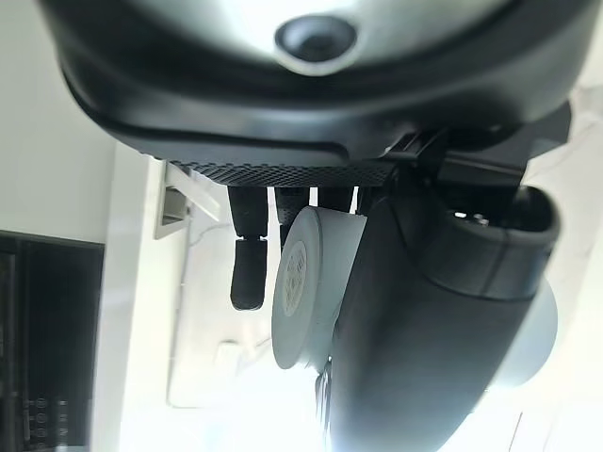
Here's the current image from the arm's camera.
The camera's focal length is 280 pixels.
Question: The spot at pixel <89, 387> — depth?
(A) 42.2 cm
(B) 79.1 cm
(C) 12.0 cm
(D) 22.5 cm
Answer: A

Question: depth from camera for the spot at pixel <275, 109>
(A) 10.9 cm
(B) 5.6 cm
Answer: B

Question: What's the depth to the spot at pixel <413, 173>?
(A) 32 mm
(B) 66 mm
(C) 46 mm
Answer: B

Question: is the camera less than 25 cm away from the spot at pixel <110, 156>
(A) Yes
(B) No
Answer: B

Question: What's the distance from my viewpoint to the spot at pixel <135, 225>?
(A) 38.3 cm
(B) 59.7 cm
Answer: A

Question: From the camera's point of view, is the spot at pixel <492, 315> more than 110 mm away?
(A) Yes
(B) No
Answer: B

